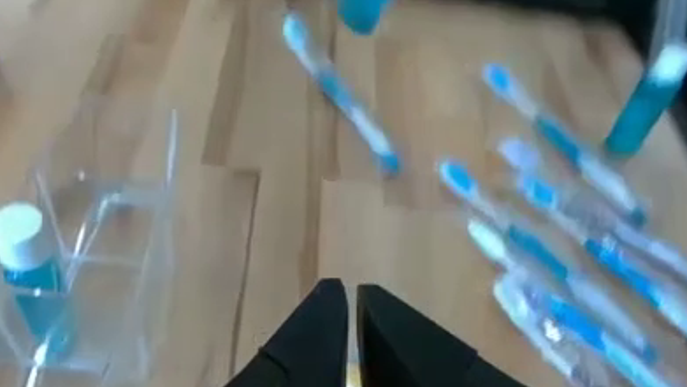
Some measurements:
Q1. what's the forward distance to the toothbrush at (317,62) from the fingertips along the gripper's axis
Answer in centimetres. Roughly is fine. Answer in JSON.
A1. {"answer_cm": 43}

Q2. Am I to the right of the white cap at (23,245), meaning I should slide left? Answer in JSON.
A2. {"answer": true}

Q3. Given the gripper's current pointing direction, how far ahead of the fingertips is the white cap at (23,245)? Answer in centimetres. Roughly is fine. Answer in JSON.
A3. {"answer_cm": 13}

